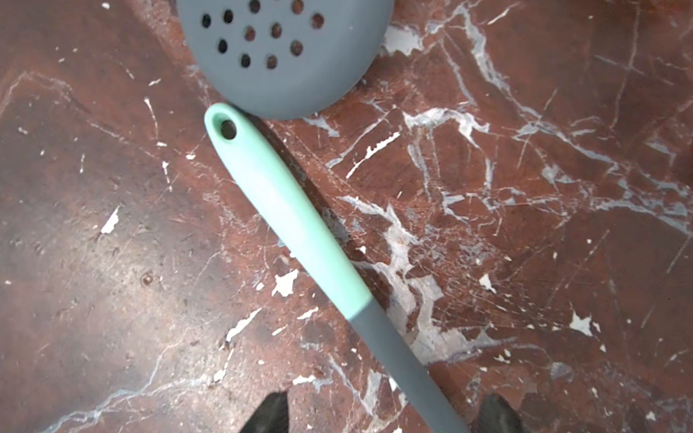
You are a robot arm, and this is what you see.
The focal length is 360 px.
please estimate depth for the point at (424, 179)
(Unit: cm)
17.3 cm
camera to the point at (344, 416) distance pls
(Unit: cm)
16.9 cm
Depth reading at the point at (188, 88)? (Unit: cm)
17.9 cm
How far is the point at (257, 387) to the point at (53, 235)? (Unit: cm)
11.2 cm
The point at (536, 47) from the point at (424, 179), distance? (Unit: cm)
8.6 cm
